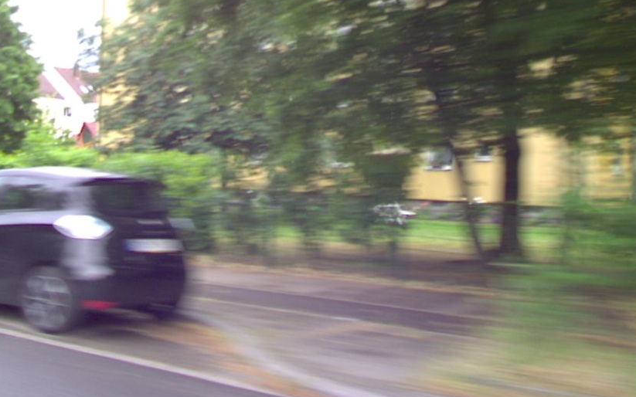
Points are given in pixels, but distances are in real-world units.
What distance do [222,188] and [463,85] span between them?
217 inches

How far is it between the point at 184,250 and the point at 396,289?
516 centimetres

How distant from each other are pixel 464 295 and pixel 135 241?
5799 millimetres

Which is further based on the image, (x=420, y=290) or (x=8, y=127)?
(x=8, y=127)

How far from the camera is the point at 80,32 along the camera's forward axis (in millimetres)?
24320

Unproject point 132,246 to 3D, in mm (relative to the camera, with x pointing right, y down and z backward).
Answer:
(-1697, 436, -6914)

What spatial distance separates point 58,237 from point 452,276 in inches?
280

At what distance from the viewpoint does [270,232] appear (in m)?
14.1

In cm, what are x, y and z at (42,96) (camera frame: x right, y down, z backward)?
(-1152, -411, -3087)

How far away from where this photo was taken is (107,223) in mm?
6857

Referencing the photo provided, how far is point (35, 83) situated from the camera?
3208 cm

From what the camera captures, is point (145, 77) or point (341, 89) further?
point (145, 77)

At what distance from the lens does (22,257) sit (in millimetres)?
6876

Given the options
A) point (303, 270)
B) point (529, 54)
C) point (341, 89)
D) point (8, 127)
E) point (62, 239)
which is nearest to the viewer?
point (62, 239)

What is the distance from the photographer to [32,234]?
22.3 ft

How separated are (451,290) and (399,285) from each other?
0.88m

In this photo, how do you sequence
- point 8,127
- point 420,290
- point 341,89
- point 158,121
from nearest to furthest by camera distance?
point 420,290 → point 341,89 → point 158,121 → point 8,127

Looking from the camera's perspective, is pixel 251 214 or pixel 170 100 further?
pixel 170 100

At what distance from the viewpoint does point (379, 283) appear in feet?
40.5

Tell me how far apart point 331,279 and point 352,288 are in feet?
3.01

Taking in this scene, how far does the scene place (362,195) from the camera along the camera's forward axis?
45.1ft

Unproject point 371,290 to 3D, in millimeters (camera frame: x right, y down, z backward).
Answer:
(751, 1313, -11835)

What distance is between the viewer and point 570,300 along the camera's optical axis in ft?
36.3
